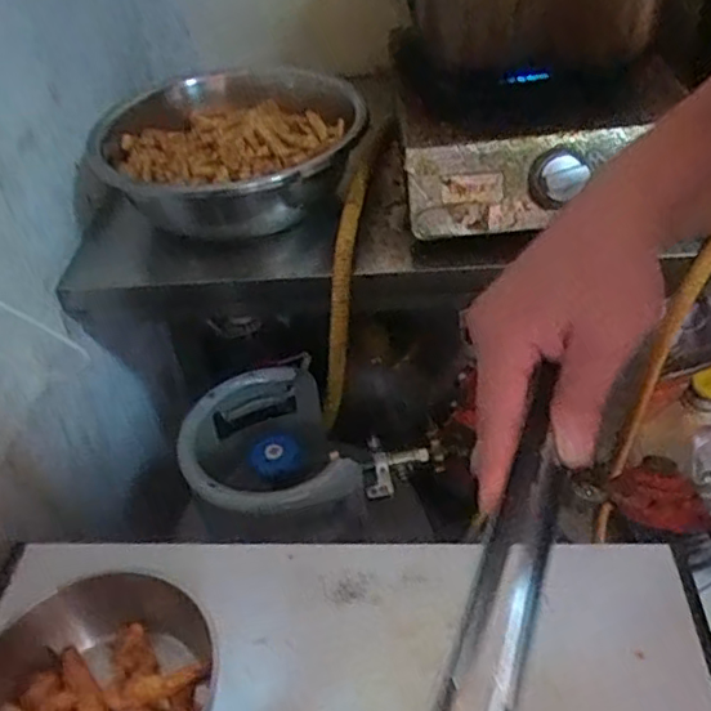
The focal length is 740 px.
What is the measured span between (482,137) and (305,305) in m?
0.255

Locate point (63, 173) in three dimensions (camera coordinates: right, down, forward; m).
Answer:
(-0.328, -0.205, 0.835)

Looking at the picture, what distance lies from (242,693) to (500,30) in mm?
581

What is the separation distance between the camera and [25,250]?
0.711m

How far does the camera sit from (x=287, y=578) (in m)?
0.574

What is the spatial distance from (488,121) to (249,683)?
21.36 inches

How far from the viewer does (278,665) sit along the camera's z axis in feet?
1.706

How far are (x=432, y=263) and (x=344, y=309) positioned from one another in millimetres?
99

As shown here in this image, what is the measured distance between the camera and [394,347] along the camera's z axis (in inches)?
41.62

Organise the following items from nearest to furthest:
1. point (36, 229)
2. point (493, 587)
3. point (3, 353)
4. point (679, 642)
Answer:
point (493, 587)
point (679, 642)
point (3, 353)
point (36, 229)

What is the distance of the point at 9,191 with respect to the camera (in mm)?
711

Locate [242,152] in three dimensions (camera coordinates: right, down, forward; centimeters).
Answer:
(-11.8, -21.2, 77.6)

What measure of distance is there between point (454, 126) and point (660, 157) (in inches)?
15.32

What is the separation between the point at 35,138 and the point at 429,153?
1.370 feet

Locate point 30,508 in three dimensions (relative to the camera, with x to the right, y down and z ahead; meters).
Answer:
(-0.301, 0.141, 0.687)

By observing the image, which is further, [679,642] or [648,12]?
[648,12]

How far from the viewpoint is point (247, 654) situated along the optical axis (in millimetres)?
526

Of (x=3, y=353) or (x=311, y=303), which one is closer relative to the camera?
(x=3, y=353)

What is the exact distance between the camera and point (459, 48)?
2.222 ft

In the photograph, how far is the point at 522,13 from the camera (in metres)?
0.651

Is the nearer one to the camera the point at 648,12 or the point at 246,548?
the point at 246,548

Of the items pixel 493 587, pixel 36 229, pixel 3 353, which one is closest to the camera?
pixel 493 587

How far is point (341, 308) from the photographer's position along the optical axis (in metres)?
0.726
